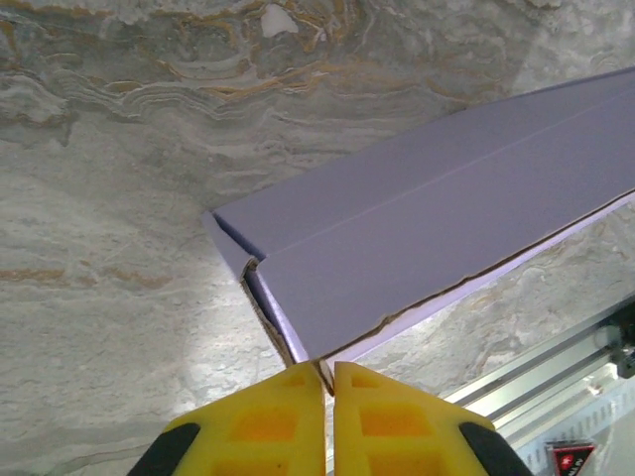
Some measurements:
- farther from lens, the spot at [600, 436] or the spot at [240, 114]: the spot at [600, 436]
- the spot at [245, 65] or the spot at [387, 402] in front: the spot at [387, 402]
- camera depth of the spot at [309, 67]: 24 centimeters
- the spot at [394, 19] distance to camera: 25 centimeters
